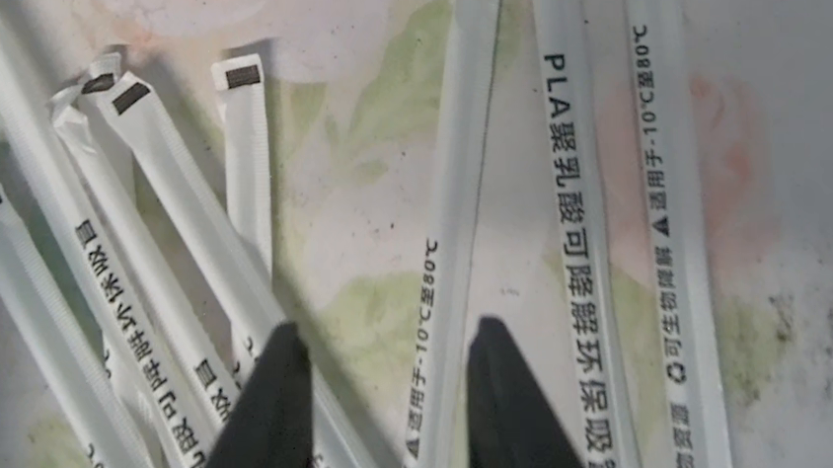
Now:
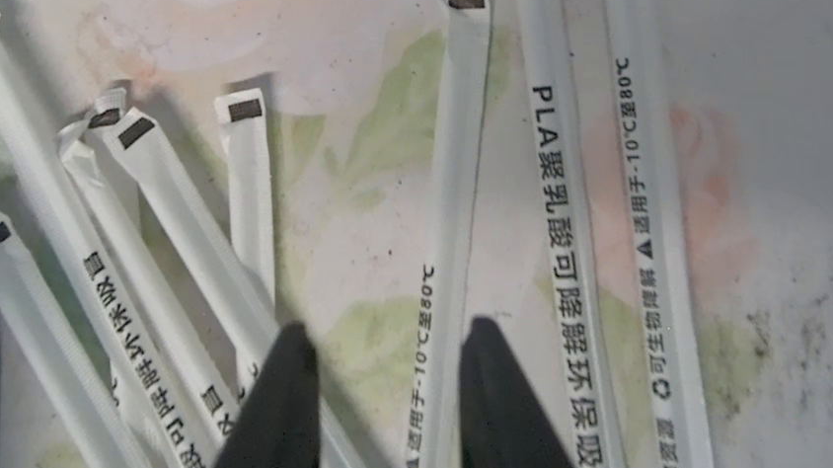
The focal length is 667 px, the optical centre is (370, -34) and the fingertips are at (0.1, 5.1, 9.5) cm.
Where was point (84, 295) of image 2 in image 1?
[76, 265]
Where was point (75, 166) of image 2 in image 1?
[68, 132]
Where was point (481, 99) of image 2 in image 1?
[489, 67]
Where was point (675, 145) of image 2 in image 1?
[695, 118]
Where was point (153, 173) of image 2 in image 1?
[148, 140]
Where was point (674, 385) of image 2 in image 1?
[689, 369]
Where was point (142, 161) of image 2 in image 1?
[137, 128]
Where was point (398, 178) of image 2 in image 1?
[401, 149]
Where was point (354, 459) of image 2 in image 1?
[352, 438]
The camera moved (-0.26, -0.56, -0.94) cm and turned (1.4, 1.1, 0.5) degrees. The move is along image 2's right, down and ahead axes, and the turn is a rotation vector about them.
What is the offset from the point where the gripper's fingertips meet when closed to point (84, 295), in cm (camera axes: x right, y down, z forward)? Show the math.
In image 1: (76, 265)
Lens distortion: small
With the camera's turn undone = (76, 265) rotated by (-1.4, -1.1, -0.5) degrees = (60, 290)
Parallax in x = 60 - 84 = -24 px
Pixels from centre = 60 - 370 = -310 px
Depth = (focal length × move right - pixels from centre × move ahead) / parallax = (667 × (-0.26) - (-310) × (-0.94)) / (-24) = (-173.42 - 291.4) / (-24) = -464.82 / (-24) = 19.4 cm
Right of the camera ≈ -8.3 cm
Down from the camera ≈ 8.9 cm
Offset = (right, down, depth) - fingertips = (-8.3, 8.9, 19.4) - (0.1, 5.1, 9.5) = (-8.4, 3.8, 9.9) cm
Between the fingers? no
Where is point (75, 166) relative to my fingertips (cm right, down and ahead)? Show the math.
In image 1: (68, 132)
Lens distortion: small
With the camera's turn undone = (68, 132) rotated by (-1.4, -1.1, -0.5) degrees = (52, 154)
Parallax in x = 52 - 75 = -23 px
Pixels from centre = 52 - 370 = -318 px
Depth = (focal length × move right - pixels from centre × move ahead) / parallax = (667 × (-0.26) - (-318) × (-0.94)) / (-23) = (-173.42 - 298.92) / (-23) = -472.34 / (-23) = 20.5 cm
Right of the camera ≈ -9.1 cm
Down from the camera ≈ 5.7 cm
Offset = (right, down, depth) - fingertips = (-9.1, 5.7, 20.5) - (0.1, 5.1, 9.5) = (-9.2, 0.6, 11.0) cm
Between the fingers? no
